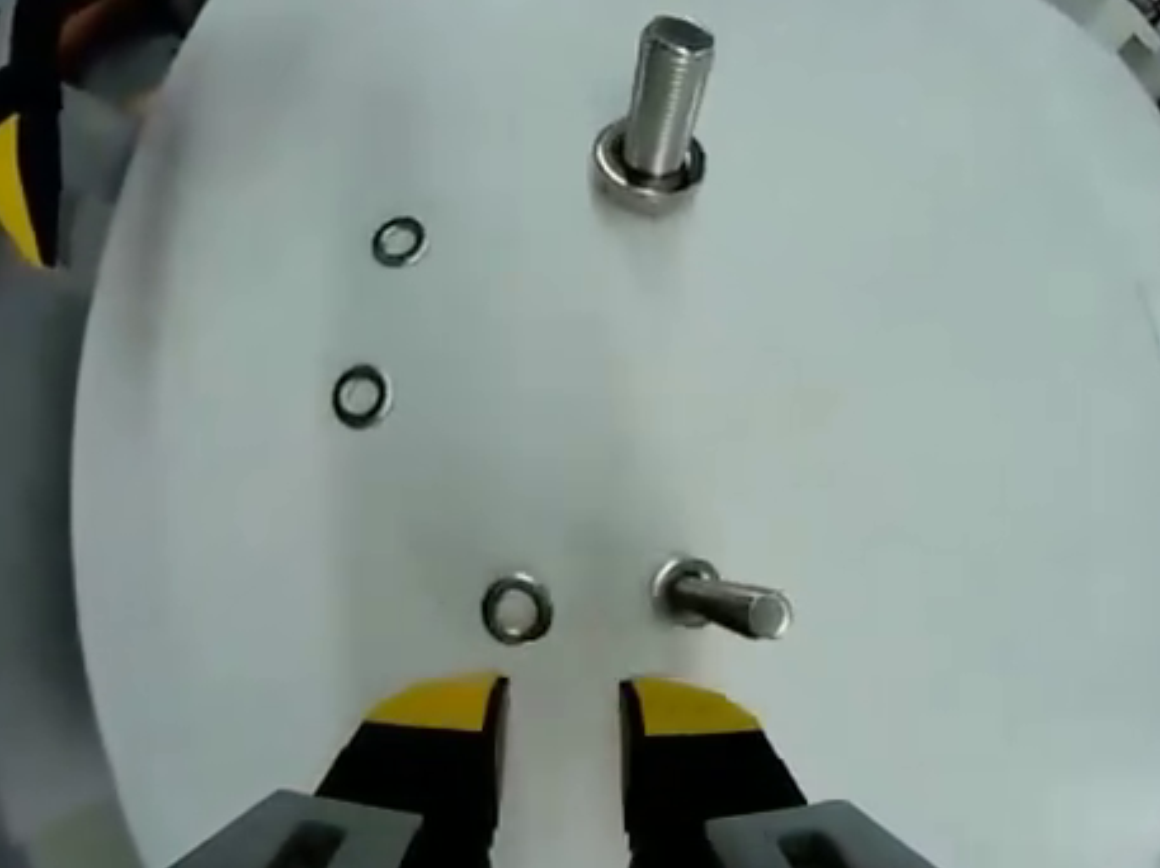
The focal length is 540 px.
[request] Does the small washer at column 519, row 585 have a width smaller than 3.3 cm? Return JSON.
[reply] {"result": true}
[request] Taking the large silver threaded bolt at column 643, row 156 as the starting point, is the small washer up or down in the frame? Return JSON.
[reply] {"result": "down"}
